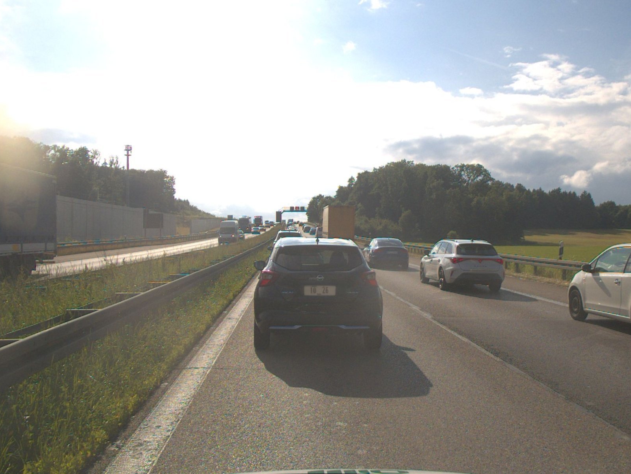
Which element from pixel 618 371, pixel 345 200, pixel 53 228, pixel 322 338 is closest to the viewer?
pixel 618 371

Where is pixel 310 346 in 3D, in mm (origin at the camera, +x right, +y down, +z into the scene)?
(-68, 1406, 8628)

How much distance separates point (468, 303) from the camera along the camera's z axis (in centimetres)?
1491

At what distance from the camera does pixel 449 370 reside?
732 centimetres

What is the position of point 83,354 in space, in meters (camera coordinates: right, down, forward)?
(-2.26, 1.09, 6.22)

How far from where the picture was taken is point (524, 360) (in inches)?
309

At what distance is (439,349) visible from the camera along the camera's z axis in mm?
8701

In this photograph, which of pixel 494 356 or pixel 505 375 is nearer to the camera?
pixel 505 375

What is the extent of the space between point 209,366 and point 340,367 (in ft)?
5.09

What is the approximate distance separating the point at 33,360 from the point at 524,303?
1228cm

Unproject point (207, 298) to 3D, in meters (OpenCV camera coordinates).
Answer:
(-2.23, 1.21, 13.18)

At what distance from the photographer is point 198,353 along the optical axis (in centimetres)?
834

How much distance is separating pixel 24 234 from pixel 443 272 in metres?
15.9

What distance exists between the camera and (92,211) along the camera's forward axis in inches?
3145

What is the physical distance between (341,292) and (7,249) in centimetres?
1836

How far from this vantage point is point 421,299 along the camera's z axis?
50.9ft

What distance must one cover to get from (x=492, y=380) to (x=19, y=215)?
21555 millimetres

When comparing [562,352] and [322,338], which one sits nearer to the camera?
[562,352]

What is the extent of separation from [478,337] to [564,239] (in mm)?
14730

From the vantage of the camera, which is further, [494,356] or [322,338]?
[322,338]

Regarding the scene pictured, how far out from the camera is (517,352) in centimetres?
846

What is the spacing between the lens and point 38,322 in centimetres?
686

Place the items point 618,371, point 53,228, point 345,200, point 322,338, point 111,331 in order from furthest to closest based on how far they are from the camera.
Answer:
point 345,200 > point 53,228 > point 322,338 > point 618,371 > point 111,331
